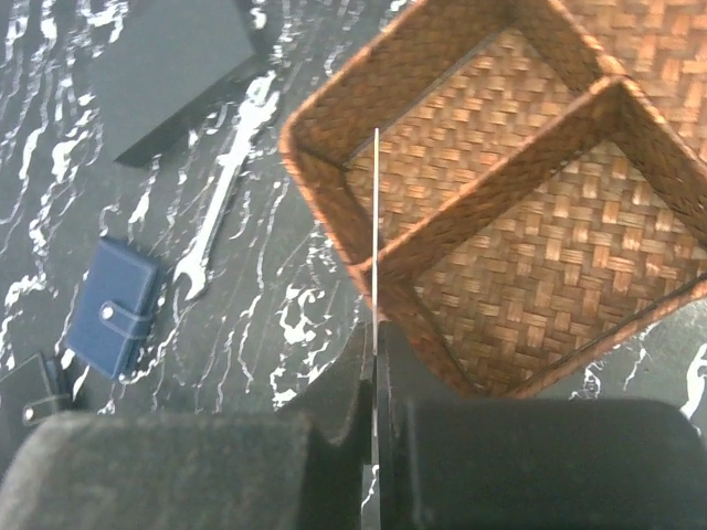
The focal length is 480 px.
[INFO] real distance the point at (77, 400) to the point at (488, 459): 509 millimeters.
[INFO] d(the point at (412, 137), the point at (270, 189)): 118 millimeters.
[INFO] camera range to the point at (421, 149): 314 millimeters.
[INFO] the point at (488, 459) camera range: 31 millimeters.
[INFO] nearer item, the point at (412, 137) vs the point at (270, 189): The point at (412, 137).
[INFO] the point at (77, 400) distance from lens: 453 millimeters.
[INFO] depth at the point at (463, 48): 294 millimeters.
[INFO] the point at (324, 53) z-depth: 355 millimeters.
